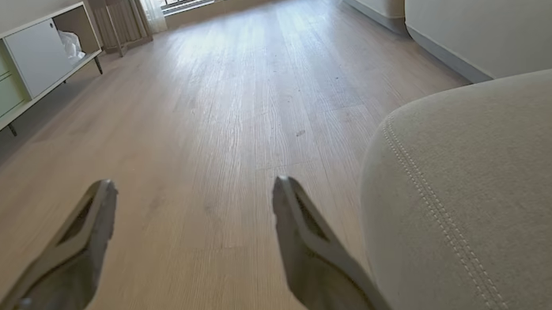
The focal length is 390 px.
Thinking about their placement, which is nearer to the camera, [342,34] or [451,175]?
[451,175]

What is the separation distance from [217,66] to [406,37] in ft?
2.939

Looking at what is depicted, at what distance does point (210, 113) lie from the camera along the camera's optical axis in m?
1.537

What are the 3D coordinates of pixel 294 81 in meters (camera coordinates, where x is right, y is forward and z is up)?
(0.074, 1.647, 0.303)

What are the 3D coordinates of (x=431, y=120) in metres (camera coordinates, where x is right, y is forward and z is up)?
(0.166, 0.473, 0.039)

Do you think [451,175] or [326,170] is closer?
[451,175]

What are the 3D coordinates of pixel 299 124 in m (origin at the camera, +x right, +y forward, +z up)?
(0.072, 1.319, 0.099)

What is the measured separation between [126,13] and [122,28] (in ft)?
0.428

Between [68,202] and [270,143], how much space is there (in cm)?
67.0

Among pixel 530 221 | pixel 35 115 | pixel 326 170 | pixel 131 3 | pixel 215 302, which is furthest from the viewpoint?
pixel 131 3

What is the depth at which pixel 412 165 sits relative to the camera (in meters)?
0.437

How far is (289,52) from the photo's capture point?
1.994 metres

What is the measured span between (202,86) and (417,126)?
147.8cm

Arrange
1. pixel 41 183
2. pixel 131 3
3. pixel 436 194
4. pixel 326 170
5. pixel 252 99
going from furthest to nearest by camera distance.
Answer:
1. pixel 131 3
2. pixel 252 99
3. pixel 41 183
4. pixel 326 170
5. pixel 436 194

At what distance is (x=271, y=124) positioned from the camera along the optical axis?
1.355m

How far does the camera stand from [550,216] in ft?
1.035

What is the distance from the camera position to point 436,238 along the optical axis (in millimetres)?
362

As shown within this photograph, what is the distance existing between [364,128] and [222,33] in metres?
1.783

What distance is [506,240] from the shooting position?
316mm

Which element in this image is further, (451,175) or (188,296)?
(188,296)

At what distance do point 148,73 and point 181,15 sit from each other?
53.86 inches

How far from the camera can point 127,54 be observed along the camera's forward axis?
2.851 m

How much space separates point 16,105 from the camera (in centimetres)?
162.3
